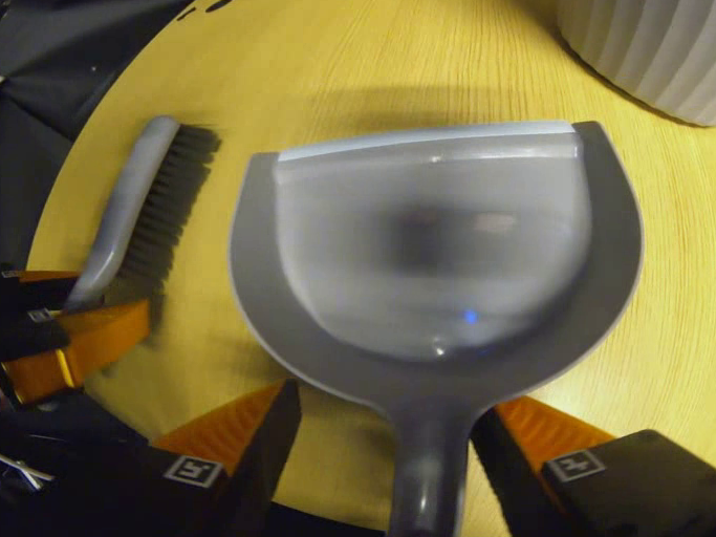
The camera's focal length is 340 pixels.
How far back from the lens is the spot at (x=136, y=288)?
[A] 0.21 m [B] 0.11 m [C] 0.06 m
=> A
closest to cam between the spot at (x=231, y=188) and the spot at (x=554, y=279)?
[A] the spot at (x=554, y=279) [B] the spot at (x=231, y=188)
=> A
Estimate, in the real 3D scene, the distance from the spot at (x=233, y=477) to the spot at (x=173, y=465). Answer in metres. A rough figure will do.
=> 0.02 m
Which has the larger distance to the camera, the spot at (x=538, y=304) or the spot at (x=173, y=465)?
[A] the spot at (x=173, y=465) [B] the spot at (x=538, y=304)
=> B
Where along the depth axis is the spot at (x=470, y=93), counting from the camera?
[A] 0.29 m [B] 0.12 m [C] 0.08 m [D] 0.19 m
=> D
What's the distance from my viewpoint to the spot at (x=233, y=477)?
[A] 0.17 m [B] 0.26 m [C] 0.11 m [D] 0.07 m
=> D
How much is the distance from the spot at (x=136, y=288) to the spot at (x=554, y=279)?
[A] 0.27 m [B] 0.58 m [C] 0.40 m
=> A
